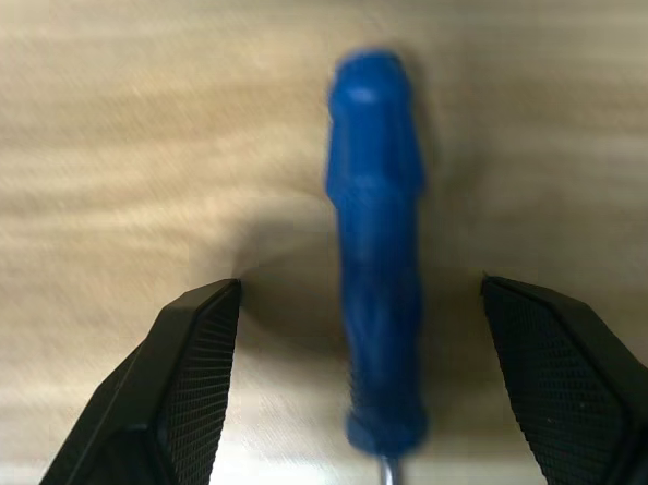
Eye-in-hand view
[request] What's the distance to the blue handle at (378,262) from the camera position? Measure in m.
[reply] Roughly 0.089 metres from the viewpoint.
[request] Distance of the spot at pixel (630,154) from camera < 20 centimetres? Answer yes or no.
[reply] Yes
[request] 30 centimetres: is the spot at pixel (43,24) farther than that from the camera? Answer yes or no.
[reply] No
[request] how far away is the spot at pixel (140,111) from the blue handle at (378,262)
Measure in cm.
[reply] About 7.3 centimetres.
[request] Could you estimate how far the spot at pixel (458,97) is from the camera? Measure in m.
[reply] It's about 0.105 metres away.
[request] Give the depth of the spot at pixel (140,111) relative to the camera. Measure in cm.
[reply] It's about 11.1 centimetres away.
